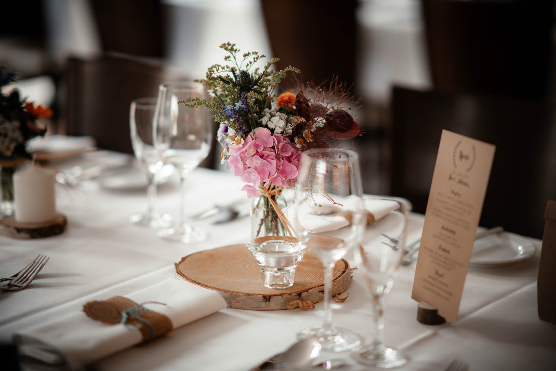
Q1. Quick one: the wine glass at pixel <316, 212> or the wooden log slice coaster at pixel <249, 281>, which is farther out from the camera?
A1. wooden log slice coaster

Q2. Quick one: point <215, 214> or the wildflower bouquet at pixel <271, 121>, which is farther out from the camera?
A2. point <215, 214>

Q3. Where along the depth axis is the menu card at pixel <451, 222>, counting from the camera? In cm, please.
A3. 87.1

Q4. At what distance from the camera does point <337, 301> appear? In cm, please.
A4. 94.1

